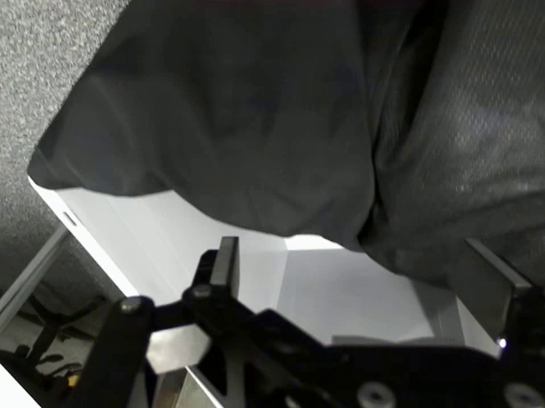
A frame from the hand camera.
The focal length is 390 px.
I'm trying to tell which is farther from the camera, the surface at (205, 239) or the black garment at (250, 124).

surface at (205, 239)

Of the surface at (401, 159) and the surface at (487, 26), which sits deeper in the scene?

surface at (401, 159)

When you look at this picture and think about how far things are from the camera, which would you say is nearer, the surface at (61, 200) or the surface at (129, 38)?

surface at (129, 38)

Along the viewing direction, how far away is the surface at (370, 41)? In cm, please. Leave out the unit.

21.1

Compute the depth of the surface at (18, 199) in camera coordinates. In cm, please. Leave out the unit.

154.2

Roughly how far is the black garment at (250, 124) from the surface at (205, 239) in the actual scene? In cm, please. Leave out the unit.

32.7

What's the as-the-crow-flies distance from the surface at (129, 38) to the surface at (18, 199)? In cm, please. Leave out the unit.

159.0

